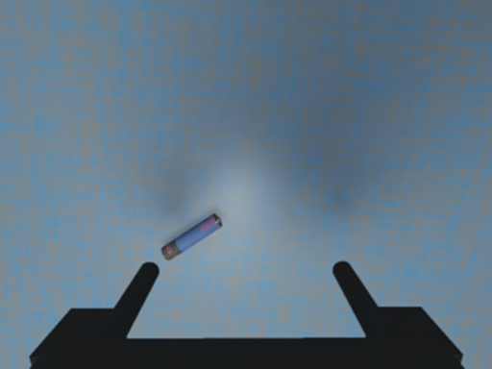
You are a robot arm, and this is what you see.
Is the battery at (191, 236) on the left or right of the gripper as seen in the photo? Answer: I'd say left.
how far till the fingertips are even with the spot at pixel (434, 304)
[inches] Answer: About 1.7 in, forward only.
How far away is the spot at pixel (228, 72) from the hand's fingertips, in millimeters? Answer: Around 113 mm to the spot at pixel (228, 72).
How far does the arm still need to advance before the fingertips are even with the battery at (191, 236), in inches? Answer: Approximately 1.2 in.
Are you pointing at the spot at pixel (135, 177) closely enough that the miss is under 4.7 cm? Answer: no
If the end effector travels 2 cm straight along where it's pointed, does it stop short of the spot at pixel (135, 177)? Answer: yes
